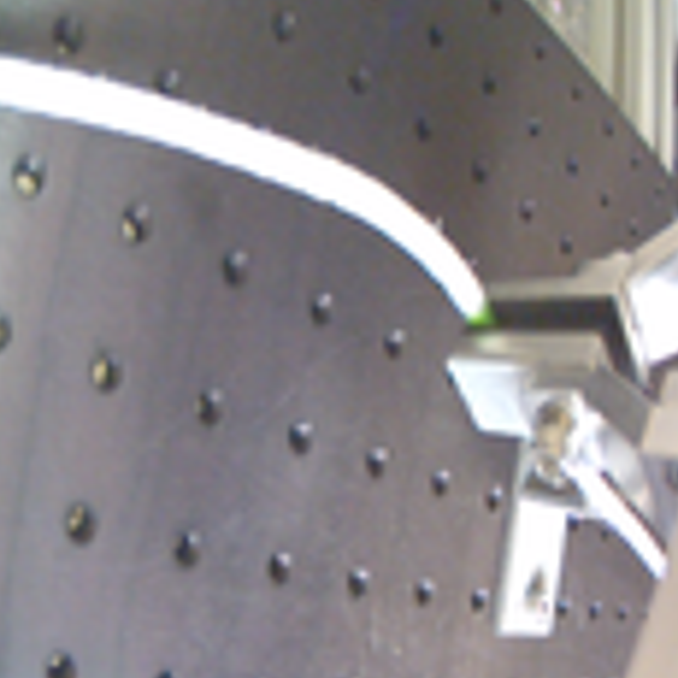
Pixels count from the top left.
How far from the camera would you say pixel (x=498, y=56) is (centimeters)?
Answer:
19.1 cm
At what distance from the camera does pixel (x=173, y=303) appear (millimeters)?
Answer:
126 mm
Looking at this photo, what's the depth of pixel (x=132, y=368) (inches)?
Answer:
4.7 in
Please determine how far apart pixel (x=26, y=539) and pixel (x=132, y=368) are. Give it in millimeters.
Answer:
33 mm
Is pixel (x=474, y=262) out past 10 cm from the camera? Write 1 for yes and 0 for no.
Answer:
1
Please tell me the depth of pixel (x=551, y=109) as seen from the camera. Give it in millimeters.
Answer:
208 mm
